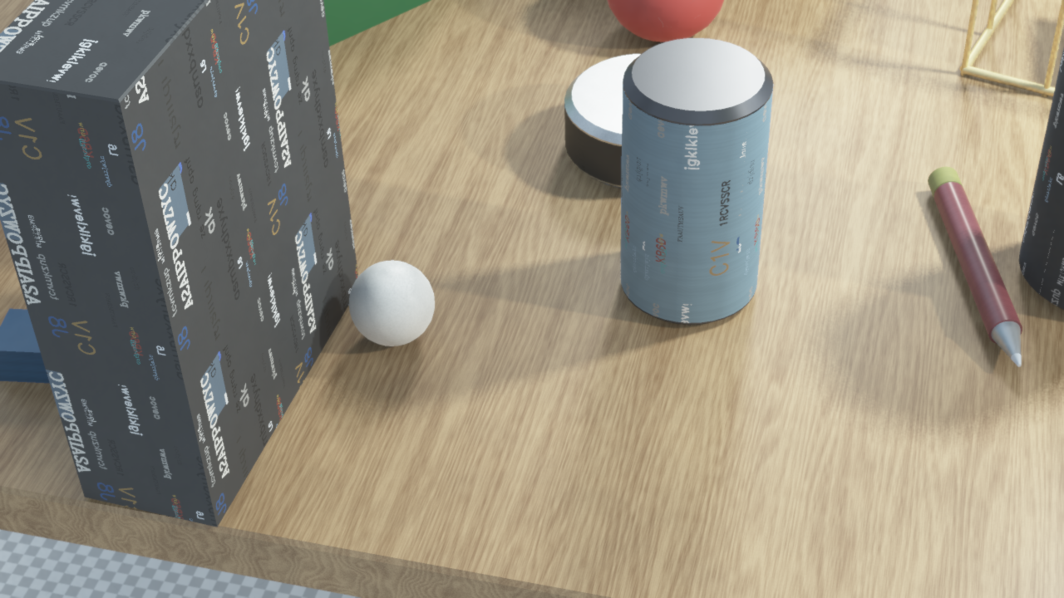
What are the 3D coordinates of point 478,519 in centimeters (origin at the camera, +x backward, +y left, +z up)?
(-68.8, 2.2, -9.3)

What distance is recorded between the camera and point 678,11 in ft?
3.04

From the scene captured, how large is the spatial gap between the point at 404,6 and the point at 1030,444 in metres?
0.47

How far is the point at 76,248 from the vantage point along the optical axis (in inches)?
23.69

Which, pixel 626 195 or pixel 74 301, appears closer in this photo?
pixel 74 301

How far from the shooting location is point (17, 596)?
187.5 cm

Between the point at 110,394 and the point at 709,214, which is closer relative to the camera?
the point at 110,394

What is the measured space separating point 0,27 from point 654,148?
19.02 inches

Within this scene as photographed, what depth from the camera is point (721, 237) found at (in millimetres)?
739

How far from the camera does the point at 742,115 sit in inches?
27.56

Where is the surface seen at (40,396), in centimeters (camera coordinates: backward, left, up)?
(-75.2, 22.5, -4.5)

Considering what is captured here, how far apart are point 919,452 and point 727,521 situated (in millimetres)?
94

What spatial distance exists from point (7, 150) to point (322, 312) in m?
0.21

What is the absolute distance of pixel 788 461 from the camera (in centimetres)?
70.8

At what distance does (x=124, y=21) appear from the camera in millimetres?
587

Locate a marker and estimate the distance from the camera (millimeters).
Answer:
[977, 262], 783 millimeters

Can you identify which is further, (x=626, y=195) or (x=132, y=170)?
(x=626, y=195)

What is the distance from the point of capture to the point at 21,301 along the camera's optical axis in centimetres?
80.3
